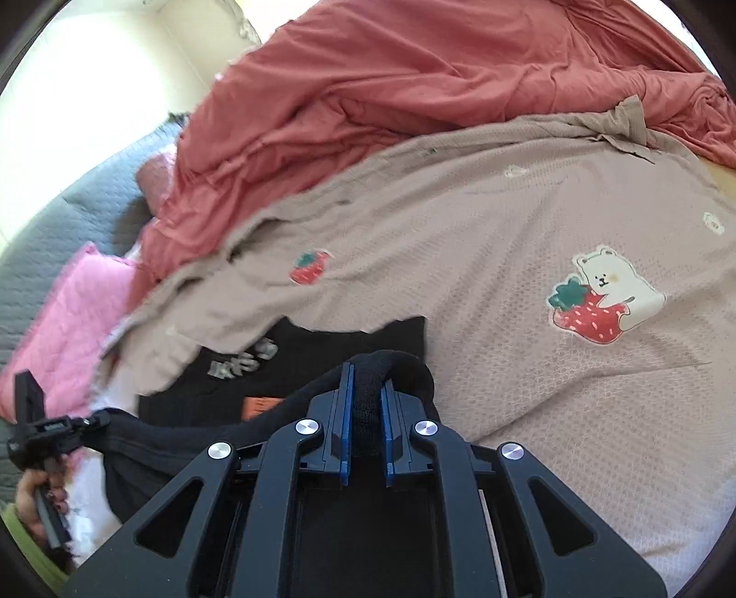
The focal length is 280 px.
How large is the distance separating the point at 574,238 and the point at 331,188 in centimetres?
34.4

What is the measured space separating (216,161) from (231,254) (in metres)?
0.208

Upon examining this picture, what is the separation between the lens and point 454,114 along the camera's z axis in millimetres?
333

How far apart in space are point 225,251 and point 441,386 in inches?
17.66

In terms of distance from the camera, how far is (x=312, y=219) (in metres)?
0.414

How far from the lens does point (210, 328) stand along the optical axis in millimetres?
353

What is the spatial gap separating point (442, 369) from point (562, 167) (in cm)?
29.5

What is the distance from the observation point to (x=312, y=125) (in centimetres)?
40.9

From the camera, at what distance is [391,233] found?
0.305 m

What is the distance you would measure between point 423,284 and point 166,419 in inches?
12.44

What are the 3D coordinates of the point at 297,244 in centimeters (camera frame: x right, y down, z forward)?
(-9.7, -8.3, 39.3)

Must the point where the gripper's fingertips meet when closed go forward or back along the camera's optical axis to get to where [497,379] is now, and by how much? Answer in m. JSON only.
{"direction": "forward", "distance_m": 0.032}

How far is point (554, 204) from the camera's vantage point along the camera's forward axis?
22.5cm

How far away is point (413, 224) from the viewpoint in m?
0.298

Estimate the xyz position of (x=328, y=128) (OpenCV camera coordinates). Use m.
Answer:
(-0.063, -0.296, 0.410)

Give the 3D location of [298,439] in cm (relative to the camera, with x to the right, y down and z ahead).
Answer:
(-1.9, 3.8, 7.1)

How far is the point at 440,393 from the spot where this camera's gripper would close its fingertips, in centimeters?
7.0

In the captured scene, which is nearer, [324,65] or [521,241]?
[521,241]

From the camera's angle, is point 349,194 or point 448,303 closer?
point 448,303

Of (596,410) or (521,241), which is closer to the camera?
(596,410)

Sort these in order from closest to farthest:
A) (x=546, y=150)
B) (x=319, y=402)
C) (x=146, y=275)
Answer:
(x=319, y=402), (x=546, y=150), (x=146, y=275)

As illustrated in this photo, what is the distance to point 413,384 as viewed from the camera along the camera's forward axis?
134 mm

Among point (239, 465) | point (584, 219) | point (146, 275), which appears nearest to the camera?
point (239, 465)

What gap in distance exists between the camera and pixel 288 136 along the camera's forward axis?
40.9 cm

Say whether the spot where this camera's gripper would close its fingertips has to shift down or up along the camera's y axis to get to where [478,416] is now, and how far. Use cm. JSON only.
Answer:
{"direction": "down", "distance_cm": 3.2}

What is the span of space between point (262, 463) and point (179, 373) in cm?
32.2

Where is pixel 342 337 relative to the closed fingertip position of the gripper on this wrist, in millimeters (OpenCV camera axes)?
(-20, -7, 106)
